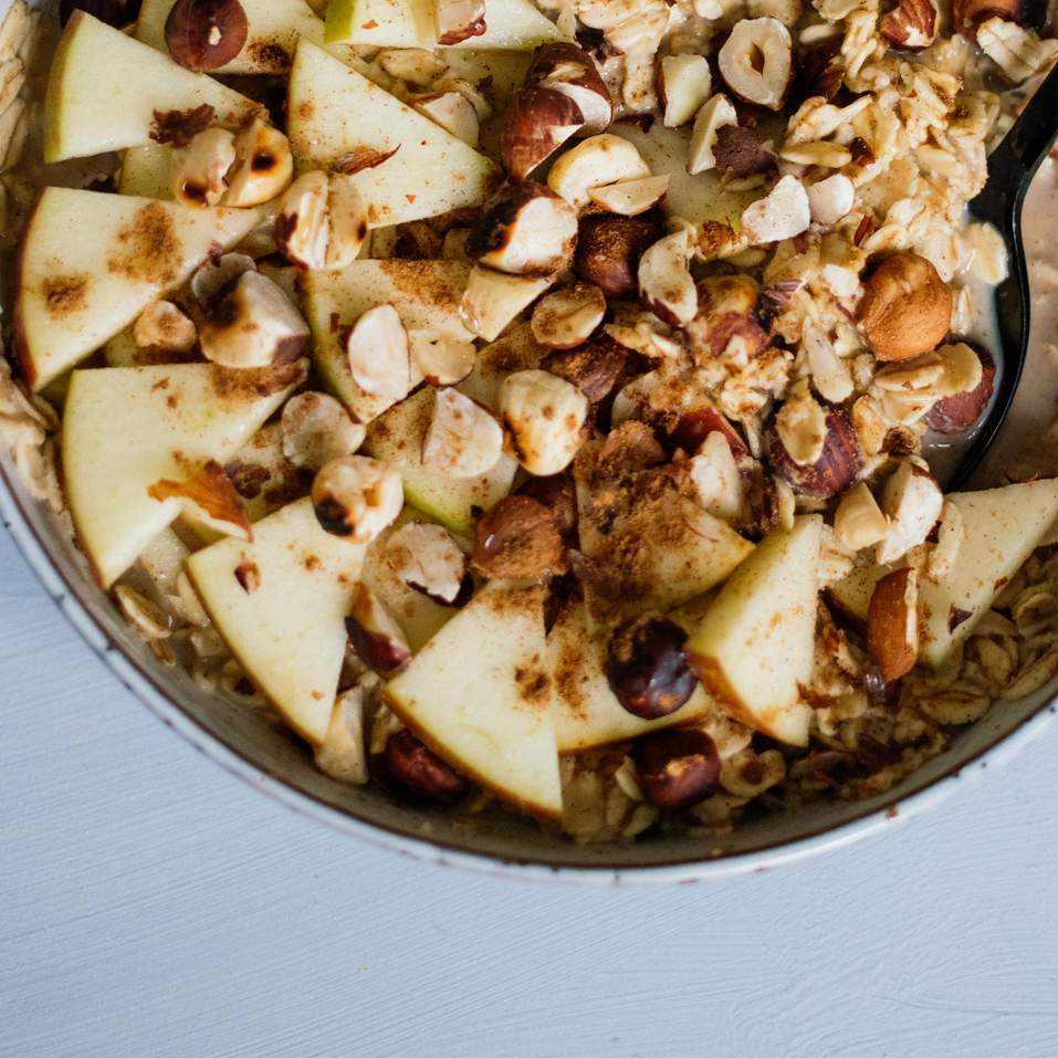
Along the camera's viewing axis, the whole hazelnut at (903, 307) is 0.323 metres out.
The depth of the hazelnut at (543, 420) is 0.312 metres.
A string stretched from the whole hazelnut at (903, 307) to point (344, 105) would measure 0.083 metres.
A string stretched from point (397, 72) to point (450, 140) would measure 0.014 metres.
